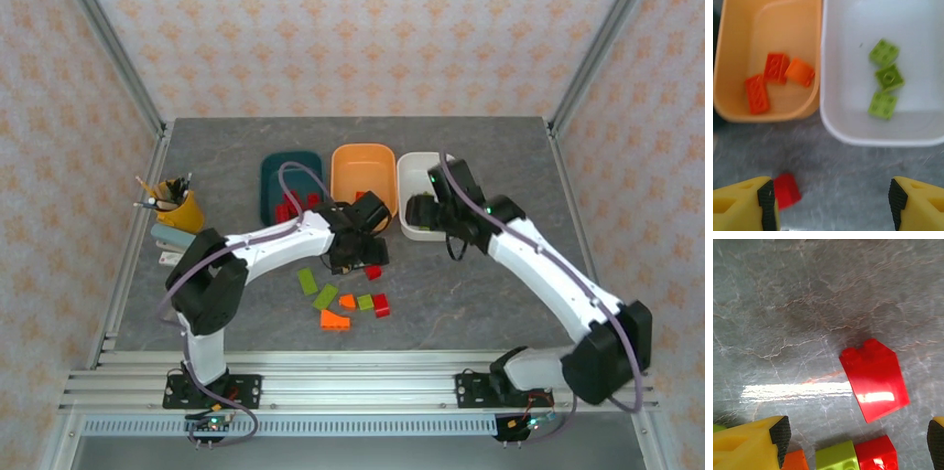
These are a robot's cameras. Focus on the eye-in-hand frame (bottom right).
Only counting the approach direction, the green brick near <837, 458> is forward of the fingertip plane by 3 cm.
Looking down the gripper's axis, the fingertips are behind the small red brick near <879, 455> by 3 cm.
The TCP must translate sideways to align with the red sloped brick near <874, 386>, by 1 cm to the right.
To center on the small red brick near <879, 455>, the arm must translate right.
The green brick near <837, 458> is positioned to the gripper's left.
